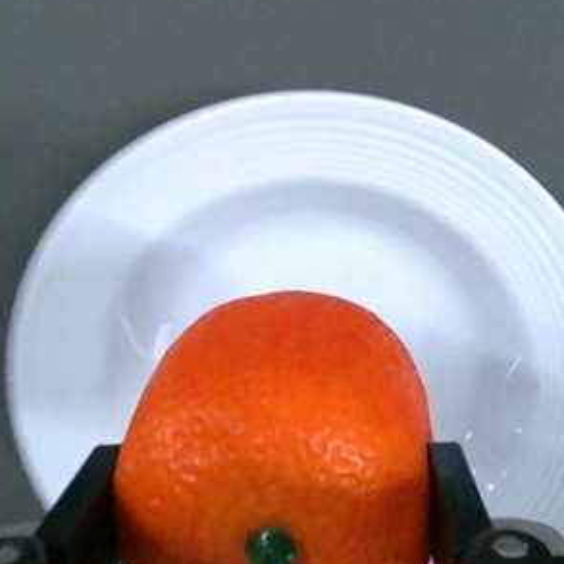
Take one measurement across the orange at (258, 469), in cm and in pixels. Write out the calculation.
Actual span ≈ 5.9 cm
Edge pixels: (116, 468), (428, 472)
Span in pixels = sqrt((428 - 116)^2 + (472 - 468)^2) = 312 px
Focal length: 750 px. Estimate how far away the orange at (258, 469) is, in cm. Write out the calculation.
Distance from the camera = focal length * actual span / span in pixels = 750 * 5.9 / 312 = 14.2 cm
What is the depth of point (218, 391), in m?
0.136
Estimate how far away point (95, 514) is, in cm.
13.6
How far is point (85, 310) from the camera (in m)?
0.292
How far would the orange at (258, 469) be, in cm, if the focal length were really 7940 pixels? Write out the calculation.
Distance from the camera = focal length * actual span / span in pixels = 7940 * 5.9 / 312 = 150.1 cm
